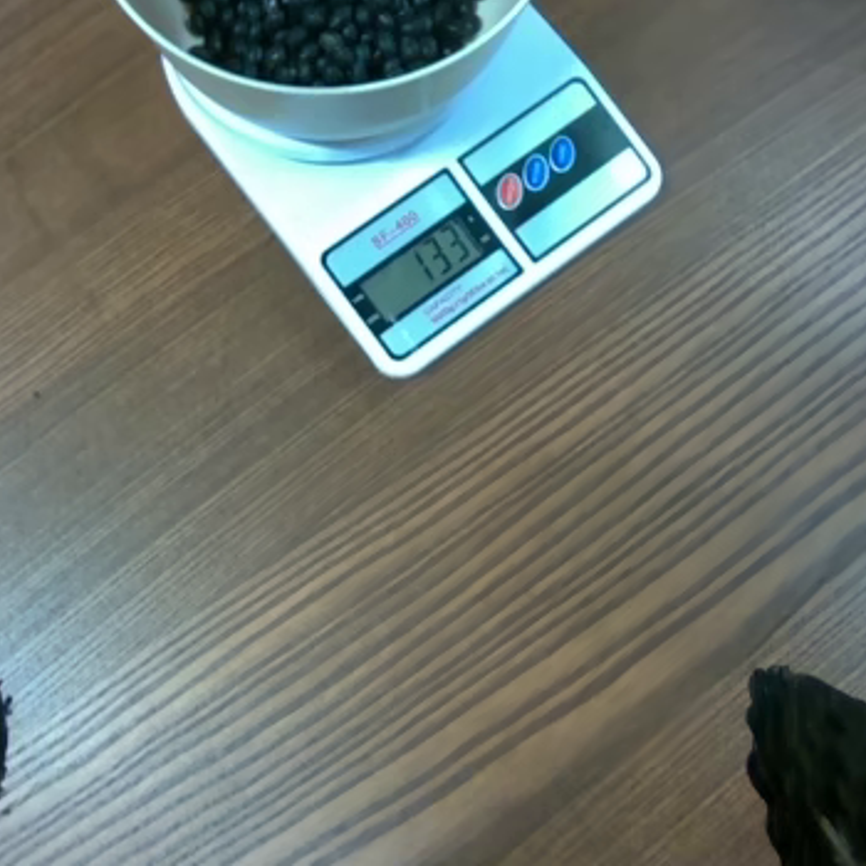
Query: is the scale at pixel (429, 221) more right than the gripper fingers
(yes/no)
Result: Yes.
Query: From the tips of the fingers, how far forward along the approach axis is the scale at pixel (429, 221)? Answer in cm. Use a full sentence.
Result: In the gripper's forward direction, the gap from the tips to the scale at pixel (429, 221) measures 26.7 centimetres.
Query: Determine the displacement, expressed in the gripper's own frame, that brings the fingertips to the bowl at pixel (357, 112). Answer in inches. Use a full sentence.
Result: Using the gripper's own axes, the move from the fingertips to the bowl at pixel (357, 112) is 0.5 inches to the left, 1.9 inches up and 8.7 inches forward.
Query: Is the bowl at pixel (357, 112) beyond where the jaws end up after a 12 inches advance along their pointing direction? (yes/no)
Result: No.
